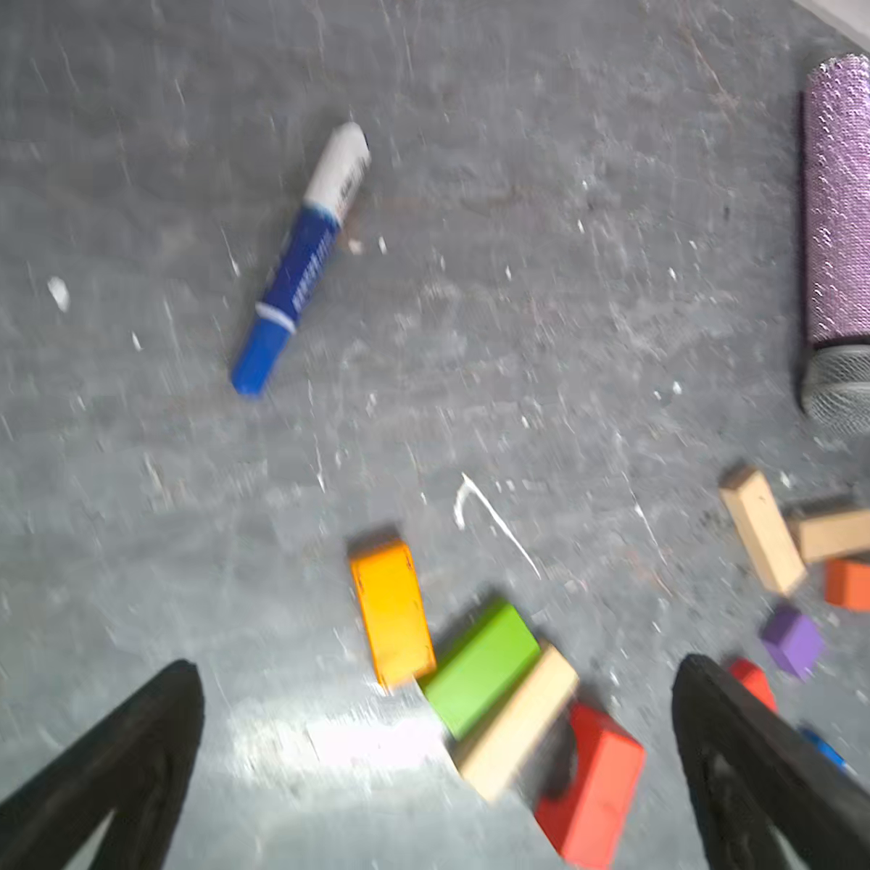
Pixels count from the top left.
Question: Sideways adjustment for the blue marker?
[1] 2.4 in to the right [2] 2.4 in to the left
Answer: 2

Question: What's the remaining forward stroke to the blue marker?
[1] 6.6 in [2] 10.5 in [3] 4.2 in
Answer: 1

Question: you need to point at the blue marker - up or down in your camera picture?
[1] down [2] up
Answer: 2

